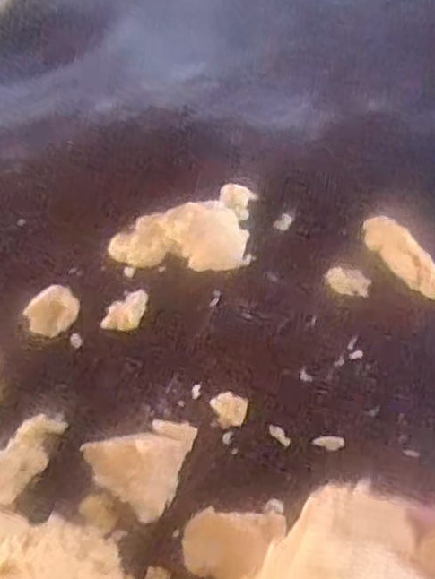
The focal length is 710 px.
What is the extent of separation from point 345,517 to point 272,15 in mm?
599

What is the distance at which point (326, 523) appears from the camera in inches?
12.34

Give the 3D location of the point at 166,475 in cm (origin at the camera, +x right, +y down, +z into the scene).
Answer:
(-3.4, 12.4, 48.2)

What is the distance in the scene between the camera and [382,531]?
12.43 inches

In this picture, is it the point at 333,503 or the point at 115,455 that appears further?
the point at 115,455

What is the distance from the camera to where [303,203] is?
0.616m

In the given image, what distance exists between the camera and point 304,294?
1.877ft

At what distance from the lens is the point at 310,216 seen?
1.982 ft

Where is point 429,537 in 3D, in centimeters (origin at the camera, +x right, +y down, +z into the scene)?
(9.7, 11.3, 32.1)

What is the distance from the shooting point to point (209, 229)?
1.905ft

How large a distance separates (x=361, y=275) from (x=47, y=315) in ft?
0.826

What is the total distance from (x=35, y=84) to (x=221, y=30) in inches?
8.60

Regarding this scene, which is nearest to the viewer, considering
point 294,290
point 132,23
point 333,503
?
point 333,503

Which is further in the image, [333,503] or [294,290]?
[294,290]

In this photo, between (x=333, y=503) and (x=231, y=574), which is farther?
(x=231, y=574)

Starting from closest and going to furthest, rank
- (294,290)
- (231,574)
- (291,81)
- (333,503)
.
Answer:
(333,503) → (231,574) → (294,290) → (291,81)

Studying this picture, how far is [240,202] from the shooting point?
0.616 m

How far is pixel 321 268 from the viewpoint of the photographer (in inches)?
22.47

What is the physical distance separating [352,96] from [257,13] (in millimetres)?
145

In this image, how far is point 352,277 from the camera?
56.2cm

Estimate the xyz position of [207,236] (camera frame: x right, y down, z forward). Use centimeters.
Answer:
(-0.8, -4.4, 58.0)

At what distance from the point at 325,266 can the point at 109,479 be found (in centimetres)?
23.2

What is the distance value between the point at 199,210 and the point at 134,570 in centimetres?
27.3
